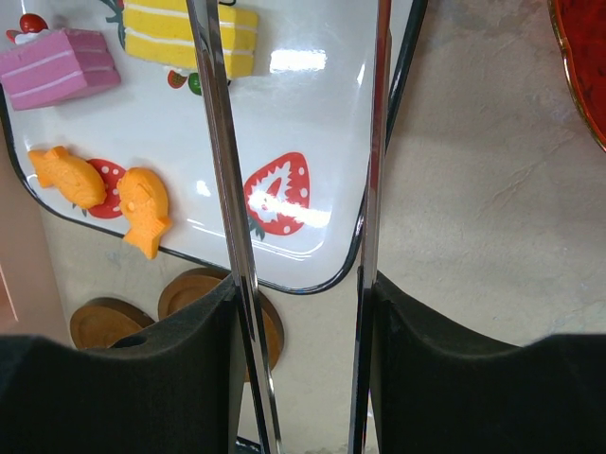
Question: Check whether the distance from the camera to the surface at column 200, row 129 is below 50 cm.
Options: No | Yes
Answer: Yes

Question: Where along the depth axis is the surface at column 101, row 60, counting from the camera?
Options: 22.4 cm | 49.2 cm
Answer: 22.4 cm

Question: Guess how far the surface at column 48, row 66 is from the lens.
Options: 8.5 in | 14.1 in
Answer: 8.5 in

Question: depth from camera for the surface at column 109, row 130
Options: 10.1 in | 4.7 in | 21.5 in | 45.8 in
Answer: 10.1 in

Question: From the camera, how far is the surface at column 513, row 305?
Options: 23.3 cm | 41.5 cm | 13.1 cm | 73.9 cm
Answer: 23.3 cm

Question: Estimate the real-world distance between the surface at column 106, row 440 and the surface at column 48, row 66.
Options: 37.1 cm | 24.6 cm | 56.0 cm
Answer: 24.6 cm

